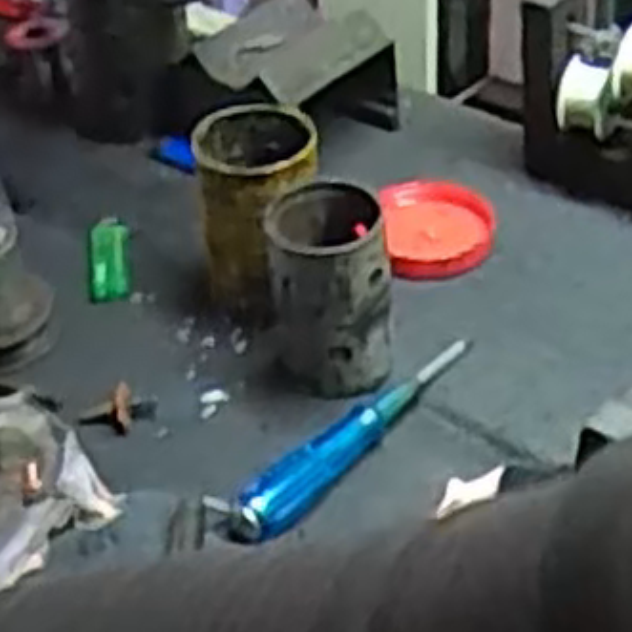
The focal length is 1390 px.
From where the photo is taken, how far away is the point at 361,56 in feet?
3.211

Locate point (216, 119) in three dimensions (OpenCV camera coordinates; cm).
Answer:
(-6.2, -12.3, 86.1)

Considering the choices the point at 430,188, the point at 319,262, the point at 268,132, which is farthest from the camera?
the point at 430,188

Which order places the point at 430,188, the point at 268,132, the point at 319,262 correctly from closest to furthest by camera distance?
the point at 319,262 → the point at 268,132 → the point at 430,188

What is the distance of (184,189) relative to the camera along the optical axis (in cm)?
98.8

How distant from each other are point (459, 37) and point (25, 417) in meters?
1.820

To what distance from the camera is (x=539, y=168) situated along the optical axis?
3.160 ft

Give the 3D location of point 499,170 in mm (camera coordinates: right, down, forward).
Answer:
(131, -104, 994)

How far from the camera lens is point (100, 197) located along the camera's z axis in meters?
1.020

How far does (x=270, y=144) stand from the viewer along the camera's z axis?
86.8cm

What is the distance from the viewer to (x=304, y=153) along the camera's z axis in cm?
82.0

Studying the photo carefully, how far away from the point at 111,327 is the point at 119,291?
0.029 metres

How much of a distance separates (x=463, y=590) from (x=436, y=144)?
856 mm

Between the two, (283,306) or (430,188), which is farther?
(430,188)

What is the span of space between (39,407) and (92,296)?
0.116 meters

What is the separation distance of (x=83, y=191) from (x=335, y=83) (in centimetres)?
20.7

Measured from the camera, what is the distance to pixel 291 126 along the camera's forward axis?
0.854 m

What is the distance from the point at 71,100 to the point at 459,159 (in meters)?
0.336

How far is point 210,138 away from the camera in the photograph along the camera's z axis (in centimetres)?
86.8

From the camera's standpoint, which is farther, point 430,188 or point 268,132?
point 430,188

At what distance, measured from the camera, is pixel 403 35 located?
1351 mm

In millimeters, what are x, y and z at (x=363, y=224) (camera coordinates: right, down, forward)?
(27, -52, 779)
